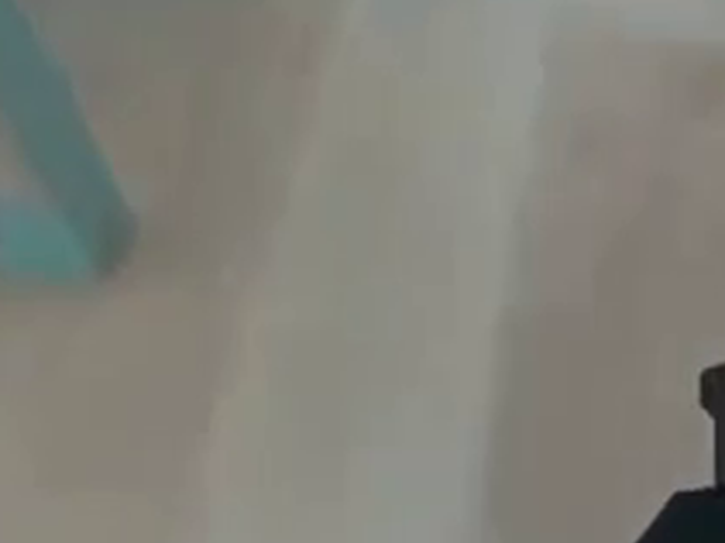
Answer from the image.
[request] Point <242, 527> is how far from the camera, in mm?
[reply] 187
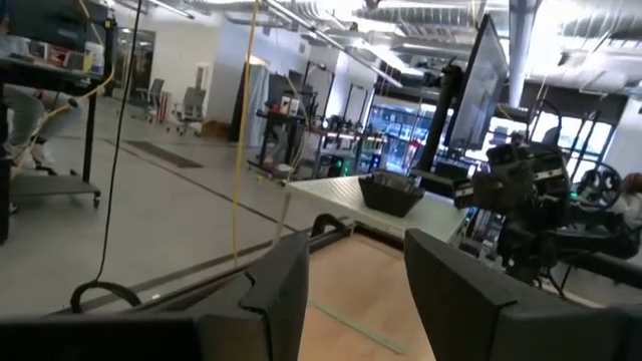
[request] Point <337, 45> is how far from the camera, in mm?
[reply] 5108
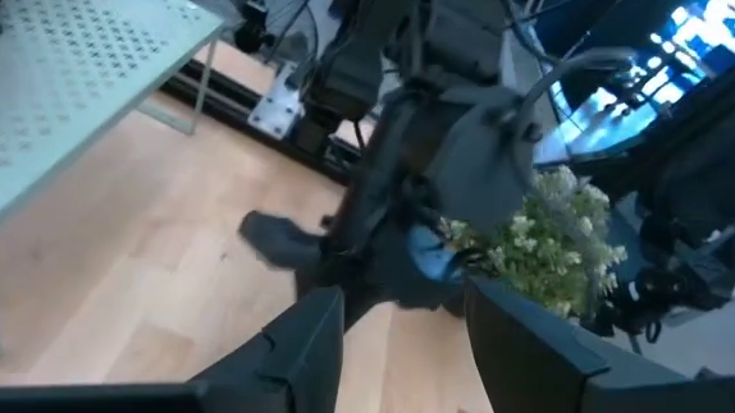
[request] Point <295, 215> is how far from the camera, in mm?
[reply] 506
